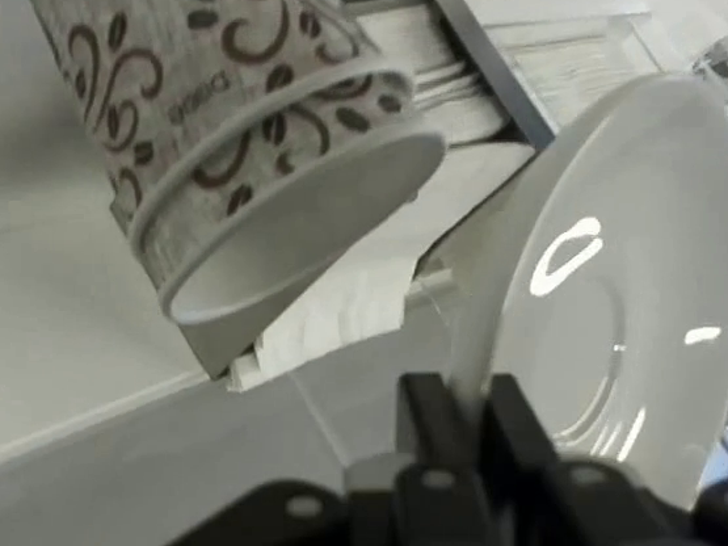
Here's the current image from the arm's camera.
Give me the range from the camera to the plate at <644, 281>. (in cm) Approximately 21.7 centimeters.
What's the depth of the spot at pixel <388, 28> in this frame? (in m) The depth is 0.460 meters.
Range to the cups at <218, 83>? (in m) Estimated at 0.221 meters.
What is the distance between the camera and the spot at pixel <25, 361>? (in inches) Somewhere near 17.2 inches.
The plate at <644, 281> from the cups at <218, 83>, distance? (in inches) That's roughly 4.1 inches.
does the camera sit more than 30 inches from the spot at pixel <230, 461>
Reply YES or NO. NO
